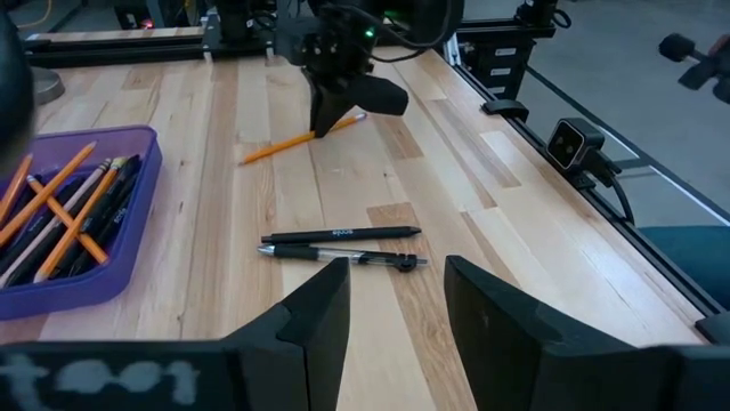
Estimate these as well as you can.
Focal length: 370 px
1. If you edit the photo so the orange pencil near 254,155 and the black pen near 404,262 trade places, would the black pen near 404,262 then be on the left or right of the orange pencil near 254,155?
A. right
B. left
B.
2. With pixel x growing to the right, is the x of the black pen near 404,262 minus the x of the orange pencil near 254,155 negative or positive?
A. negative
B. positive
B.
